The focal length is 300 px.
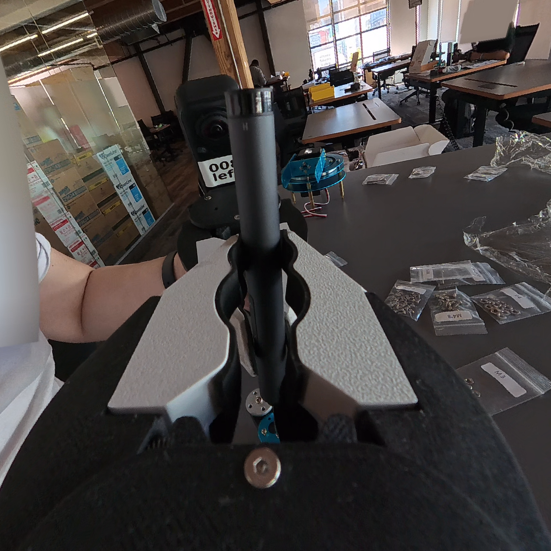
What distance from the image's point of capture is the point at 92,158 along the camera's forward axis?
2906 millimetres

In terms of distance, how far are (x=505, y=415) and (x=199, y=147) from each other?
0.953 feet

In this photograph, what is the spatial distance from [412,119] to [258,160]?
5.887 m

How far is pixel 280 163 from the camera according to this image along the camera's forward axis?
288.9 centimetres

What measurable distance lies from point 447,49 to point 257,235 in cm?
647.0

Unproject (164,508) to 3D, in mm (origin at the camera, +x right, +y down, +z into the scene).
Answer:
(-17, 35, 47)

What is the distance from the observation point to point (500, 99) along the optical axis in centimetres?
209.0

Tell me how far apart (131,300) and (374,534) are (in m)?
0.367

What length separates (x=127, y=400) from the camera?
0.065 meters

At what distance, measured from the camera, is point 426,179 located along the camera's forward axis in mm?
561

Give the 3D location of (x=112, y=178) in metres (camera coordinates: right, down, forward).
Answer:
(-1.817, -1.100, 3.161)

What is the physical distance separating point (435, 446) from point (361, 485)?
19 mm

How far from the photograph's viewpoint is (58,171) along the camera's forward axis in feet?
8.290

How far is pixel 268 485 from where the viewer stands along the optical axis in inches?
2.05

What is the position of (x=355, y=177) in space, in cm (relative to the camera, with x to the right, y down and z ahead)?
(17.4, -22.4, 65.6)

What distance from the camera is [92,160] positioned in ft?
9.527

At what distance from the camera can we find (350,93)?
136.93 inches
